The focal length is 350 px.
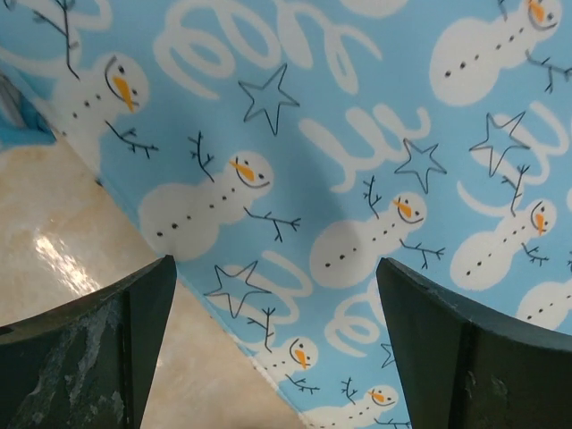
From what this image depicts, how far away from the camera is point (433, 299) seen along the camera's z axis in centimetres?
9.8

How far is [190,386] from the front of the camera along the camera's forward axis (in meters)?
0.193

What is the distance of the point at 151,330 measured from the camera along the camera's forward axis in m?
0.120

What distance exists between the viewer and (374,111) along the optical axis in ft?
0.492

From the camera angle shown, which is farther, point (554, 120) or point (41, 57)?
point (554, 120)

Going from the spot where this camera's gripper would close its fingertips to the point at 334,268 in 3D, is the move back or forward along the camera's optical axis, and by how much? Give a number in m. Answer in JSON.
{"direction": "forward", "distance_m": 0.019}

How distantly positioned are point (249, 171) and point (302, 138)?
2.6cm

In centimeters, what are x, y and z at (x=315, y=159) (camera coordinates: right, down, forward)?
(1.3, -2.5, 15.1)

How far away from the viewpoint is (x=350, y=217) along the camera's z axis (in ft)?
0.532

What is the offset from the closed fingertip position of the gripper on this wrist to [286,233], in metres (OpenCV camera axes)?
(0.004, -0.013, 0.009)

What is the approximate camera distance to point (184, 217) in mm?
151

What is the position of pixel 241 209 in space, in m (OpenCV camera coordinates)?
(-0.019, -0.003, 0.152)

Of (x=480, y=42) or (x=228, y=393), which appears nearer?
(x=480, y=42)

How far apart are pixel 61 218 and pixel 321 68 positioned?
133 millimetres

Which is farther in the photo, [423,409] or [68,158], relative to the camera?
[68,158]

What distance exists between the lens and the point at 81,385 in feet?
0.256

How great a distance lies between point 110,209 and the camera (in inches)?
6.31

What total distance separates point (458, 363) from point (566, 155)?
0.146 meters

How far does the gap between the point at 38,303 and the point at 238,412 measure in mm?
122

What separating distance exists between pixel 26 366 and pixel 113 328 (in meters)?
0.032

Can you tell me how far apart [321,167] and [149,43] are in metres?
0.082

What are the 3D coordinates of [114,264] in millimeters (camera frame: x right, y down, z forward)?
(-82, 23, 168)

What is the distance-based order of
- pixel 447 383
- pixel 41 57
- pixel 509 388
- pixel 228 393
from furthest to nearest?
pixel 228 393 → pixel 41 57 → pixel 447 383 → pixel 509 388

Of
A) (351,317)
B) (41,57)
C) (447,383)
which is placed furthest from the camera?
(351,317)

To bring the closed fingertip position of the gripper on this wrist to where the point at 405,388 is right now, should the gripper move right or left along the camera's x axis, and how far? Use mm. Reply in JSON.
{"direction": "right", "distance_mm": 44}

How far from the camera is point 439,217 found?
171mm

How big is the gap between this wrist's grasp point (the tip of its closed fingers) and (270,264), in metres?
0.013
